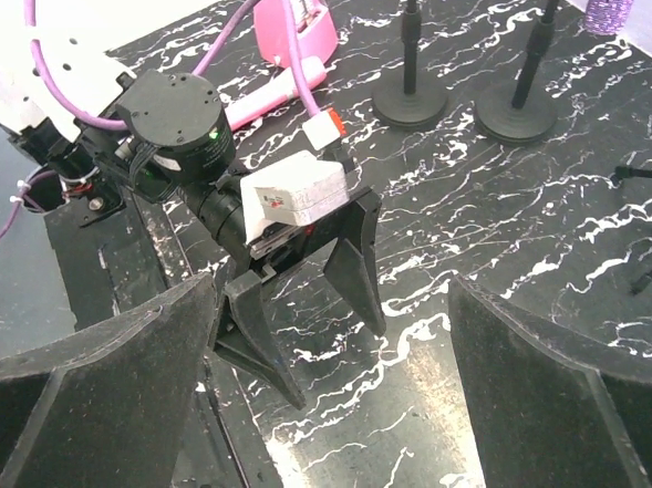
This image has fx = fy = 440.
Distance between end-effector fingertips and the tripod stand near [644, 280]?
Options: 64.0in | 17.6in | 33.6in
17.6in
